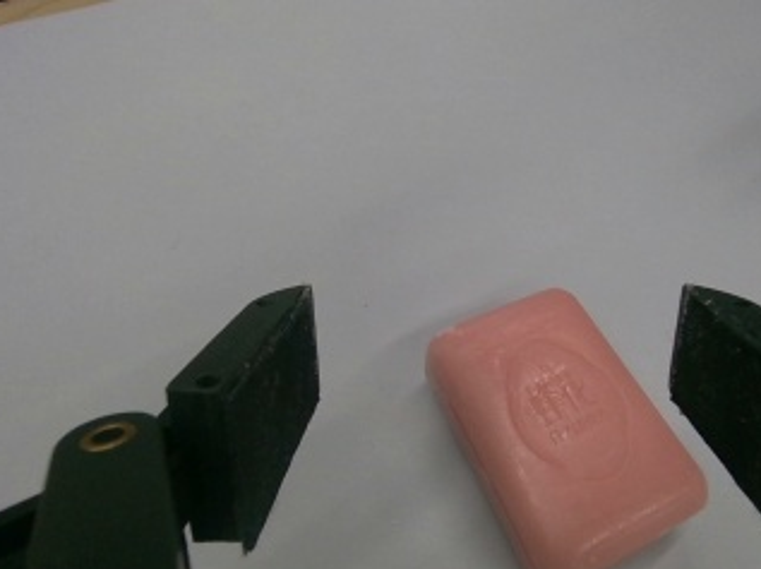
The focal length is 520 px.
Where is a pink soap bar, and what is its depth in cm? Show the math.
Position in the image: (589, 474)
Endpoints: (478, 475), (641, 393)
Span in the image = √((641 - 478)² + (475 - 393)²) = 182 px
Actual span ≈ 5.2 cm
Distance from the camera = focal length × actual span / span in the image = 520 × 5.2 / 182 = 14.9 cm
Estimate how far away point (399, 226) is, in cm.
21.6
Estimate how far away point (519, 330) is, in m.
0.16
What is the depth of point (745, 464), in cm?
8.2
